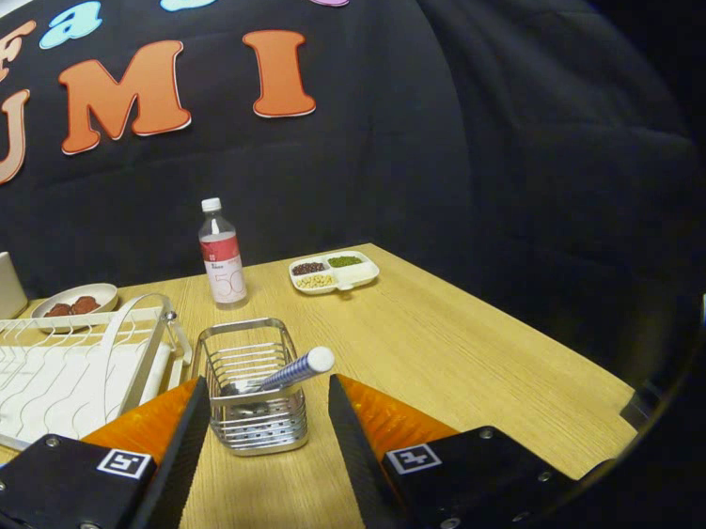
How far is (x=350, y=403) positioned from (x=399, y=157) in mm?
751

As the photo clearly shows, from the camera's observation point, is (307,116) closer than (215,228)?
No

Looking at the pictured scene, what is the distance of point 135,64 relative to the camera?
449 millimetres

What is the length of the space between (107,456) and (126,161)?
2.374 feet

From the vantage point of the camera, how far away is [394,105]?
703 millimetres

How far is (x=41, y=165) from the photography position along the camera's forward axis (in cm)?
42.0

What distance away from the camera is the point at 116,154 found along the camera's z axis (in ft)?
1.654

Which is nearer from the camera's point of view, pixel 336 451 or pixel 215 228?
pixel 336 451

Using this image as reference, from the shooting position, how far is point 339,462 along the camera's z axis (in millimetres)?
185

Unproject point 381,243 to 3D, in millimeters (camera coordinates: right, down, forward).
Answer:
(77, -62, 820)

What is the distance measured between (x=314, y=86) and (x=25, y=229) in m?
0.871

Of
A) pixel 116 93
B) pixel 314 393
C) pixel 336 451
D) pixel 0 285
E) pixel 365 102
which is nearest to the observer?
pixel 336 451

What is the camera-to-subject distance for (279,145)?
64.9 centimetres

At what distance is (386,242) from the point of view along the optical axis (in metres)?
0.824

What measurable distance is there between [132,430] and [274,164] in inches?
26.83

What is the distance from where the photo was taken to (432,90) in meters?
0.718

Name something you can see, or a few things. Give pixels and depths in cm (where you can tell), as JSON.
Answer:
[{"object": "table", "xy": [453, 356], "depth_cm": 31.4}, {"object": "basket", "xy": [252, 386]}, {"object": "spoon", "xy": [286, 370]}, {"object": "rack", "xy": [39, 365], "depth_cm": 22.1}]

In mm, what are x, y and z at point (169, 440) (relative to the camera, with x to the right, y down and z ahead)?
(-57, 72, 76)
